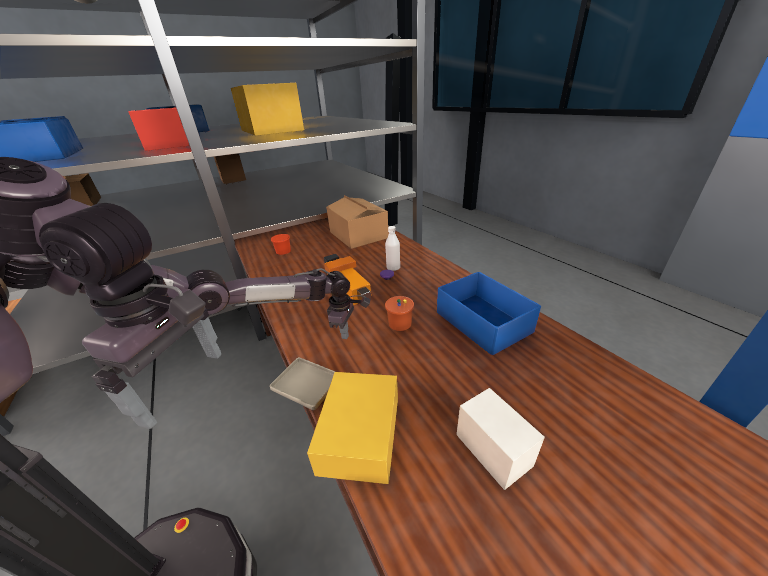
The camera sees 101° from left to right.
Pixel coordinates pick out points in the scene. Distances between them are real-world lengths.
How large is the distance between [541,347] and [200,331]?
103.0 cm

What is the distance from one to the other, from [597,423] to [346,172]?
10.109 feet

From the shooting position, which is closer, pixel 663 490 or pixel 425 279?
pixel 663 490

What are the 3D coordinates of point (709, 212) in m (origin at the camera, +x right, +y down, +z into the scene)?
(2.486, -0.577, 2.395)

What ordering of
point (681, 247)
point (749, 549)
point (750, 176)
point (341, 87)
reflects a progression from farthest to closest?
point (341, 87)
point (681, 247)
point (750, 176)
point (749, 549)

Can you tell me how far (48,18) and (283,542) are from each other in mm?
6578

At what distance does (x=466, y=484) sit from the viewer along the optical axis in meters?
0.72

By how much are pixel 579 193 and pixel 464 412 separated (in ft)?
11.24

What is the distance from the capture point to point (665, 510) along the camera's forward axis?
2.161 feet

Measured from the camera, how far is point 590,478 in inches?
28.30

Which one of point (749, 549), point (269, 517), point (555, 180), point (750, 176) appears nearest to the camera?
point (749, 549)

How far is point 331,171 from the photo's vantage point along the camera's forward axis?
133.08 inches

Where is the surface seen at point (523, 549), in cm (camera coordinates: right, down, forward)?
(27.4, 51.4, 61.6)

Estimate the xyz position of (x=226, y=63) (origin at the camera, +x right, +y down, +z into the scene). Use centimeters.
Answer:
(-117.5, -167.5, 233.9)

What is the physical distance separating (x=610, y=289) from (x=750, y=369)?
2.21m

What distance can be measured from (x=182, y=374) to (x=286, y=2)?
10.063 feet

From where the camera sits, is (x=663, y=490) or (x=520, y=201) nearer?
(x=663, y=490)

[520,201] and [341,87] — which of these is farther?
[341,87]

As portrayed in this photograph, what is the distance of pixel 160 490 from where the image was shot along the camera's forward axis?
1.51m

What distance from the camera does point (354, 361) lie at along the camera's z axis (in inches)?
42.07

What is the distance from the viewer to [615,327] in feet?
7.61

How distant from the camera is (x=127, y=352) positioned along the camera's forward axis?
0.34 metres

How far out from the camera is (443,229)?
160.26 inches
